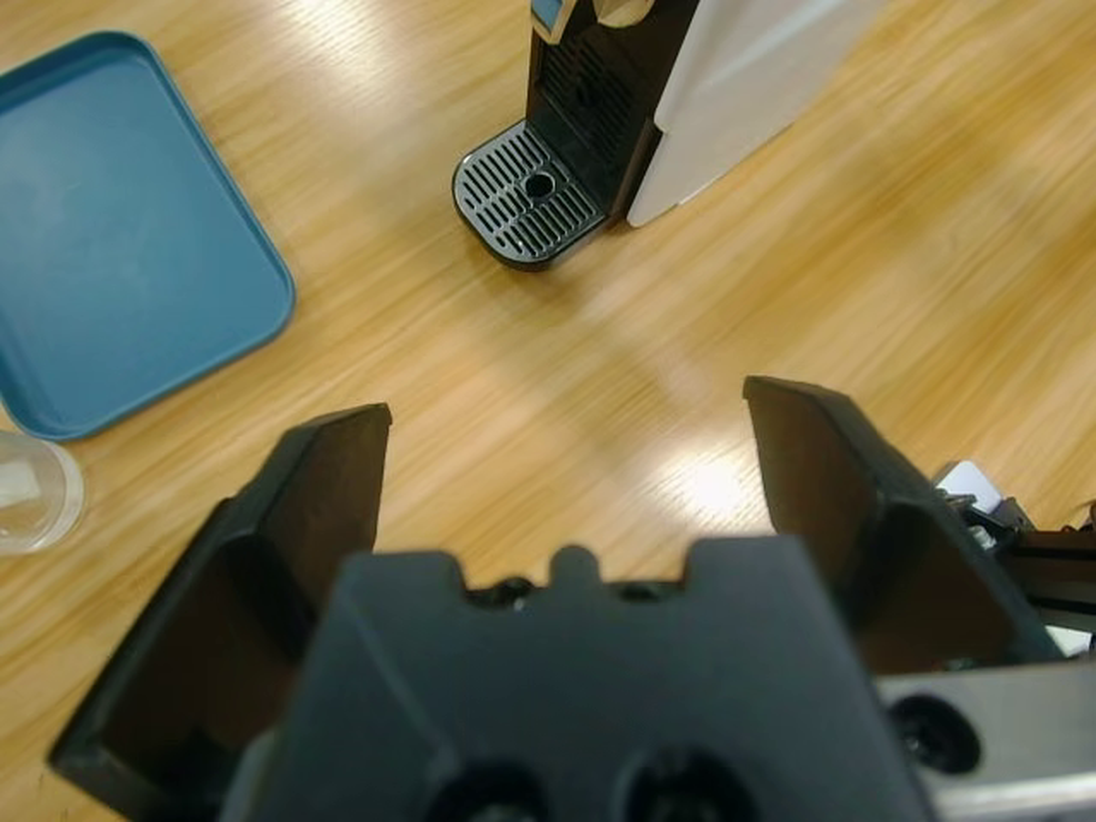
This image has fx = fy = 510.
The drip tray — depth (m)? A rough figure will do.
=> 0.32 m.
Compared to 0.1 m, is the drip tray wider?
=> No.
